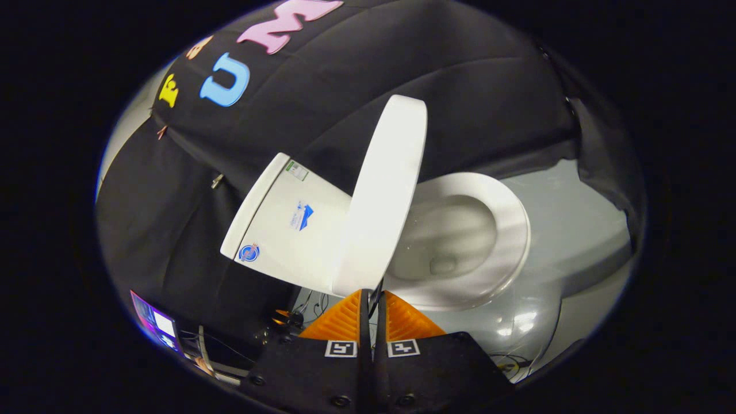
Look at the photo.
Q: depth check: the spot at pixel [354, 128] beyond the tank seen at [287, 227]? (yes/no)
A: Yes
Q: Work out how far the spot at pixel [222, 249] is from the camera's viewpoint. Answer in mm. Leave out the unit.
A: 323
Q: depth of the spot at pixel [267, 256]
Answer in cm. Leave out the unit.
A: 40
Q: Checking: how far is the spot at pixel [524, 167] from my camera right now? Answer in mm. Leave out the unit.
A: 532
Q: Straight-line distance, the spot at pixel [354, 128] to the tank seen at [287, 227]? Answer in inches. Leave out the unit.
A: 18
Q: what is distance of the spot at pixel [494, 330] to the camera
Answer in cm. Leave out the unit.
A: 35
